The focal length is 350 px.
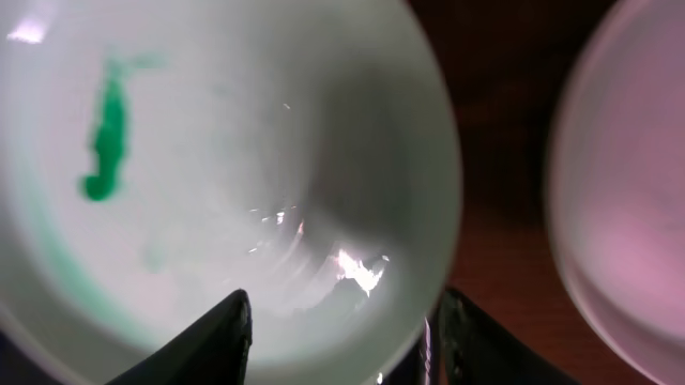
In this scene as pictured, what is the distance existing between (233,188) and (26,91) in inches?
3.37

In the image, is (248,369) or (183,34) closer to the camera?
(183,34)

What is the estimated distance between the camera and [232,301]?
0.291 ft

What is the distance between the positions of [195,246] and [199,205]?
0.02 m

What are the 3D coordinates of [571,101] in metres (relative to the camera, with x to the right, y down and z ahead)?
(0.085, -0.033, 0.126)

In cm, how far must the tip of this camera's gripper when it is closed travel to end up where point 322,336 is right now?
6.1

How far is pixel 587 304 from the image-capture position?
5.46 inches

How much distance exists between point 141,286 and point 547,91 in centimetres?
18.8

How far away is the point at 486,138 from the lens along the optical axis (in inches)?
5.58

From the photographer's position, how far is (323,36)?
12.8 centimetres

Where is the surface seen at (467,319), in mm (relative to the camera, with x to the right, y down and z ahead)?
(27, 27, 73)

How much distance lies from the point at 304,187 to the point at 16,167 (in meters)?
0.12

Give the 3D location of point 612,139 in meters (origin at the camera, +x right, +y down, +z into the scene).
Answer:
(0.106, -0.020, 0.133)

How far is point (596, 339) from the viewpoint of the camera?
0.495 feet

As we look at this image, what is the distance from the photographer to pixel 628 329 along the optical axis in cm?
14.3

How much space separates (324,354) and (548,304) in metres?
0.10

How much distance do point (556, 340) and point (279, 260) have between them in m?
0.13

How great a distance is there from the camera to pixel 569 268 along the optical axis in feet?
0.45

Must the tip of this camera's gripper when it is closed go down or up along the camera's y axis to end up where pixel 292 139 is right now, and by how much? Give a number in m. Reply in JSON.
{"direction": "up", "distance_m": 0.055}

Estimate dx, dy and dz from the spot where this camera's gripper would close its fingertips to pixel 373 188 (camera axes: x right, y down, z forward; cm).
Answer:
(1.4, -3.6, 4.6)

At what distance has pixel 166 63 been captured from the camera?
0.13 metres

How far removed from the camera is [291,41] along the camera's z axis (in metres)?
0.13

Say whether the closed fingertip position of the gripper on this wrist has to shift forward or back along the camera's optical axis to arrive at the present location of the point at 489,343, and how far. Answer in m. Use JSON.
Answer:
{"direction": "back", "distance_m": 0.030}
